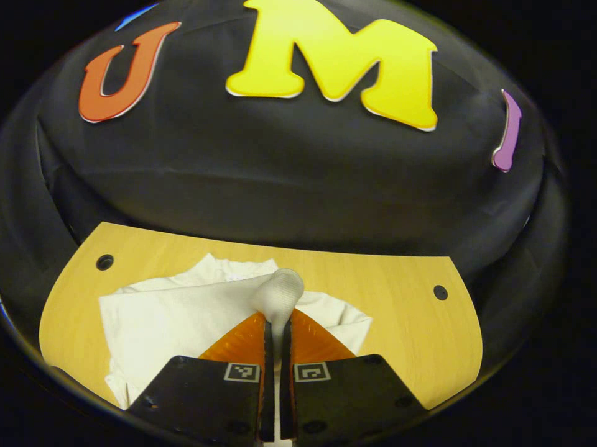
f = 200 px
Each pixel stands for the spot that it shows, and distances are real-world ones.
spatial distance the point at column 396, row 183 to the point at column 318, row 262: 24.8 cm
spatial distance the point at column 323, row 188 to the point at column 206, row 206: 22.7 cm
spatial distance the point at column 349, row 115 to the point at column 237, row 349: 32.0 cm
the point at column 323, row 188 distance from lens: 33.4 cm
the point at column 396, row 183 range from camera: 32.5 cm
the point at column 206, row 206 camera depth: 36.3 cm
